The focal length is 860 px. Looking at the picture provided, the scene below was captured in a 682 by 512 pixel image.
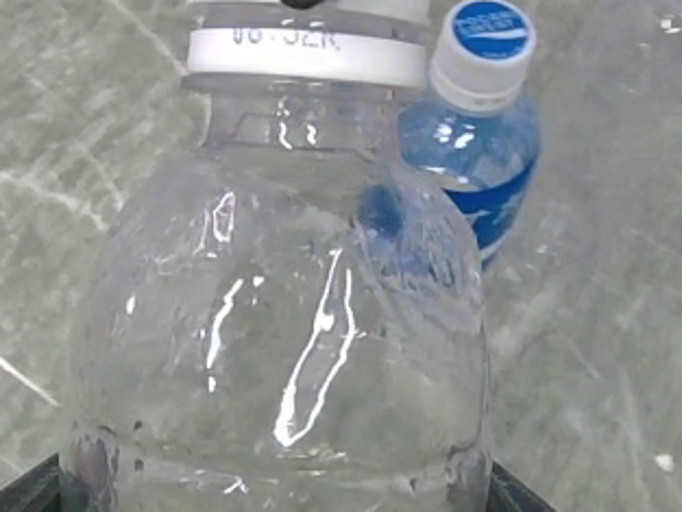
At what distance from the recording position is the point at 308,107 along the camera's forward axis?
10.7 cm

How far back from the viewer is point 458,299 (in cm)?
11.0

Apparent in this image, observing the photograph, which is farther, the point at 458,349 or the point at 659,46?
the point at 659,46

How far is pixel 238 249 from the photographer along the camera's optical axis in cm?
9.7

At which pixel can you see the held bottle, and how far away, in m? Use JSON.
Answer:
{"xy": [279, 469], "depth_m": 0.092}

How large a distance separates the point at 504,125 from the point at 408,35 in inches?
7.99

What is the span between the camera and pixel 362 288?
9.7 cm

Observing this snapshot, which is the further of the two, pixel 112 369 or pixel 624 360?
pixel 624 360

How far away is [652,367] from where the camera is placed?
0.458 metres

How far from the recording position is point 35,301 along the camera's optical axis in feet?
1.469

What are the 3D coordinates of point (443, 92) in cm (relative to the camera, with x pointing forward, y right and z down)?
(29.3, 3.4, -5.3)

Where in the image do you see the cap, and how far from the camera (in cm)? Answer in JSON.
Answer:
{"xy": [303, 31], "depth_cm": 10.4}

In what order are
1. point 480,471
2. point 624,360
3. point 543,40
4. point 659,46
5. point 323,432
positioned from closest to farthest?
1. point 323,432
2. point 480,471
3. point 659,46
4. point 624,360
5. point 543,40

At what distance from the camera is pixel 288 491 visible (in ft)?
0.304

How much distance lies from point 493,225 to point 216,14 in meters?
0.235

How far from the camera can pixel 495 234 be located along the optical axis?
33.8cm

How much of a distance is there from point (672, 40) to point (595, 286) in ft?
0.573

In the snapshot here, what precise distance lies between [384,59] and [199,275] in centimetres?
3.5

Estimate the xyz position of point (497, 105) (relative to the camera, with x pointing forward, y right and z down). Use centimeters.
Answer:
(29.2, 5.2, -4.9)
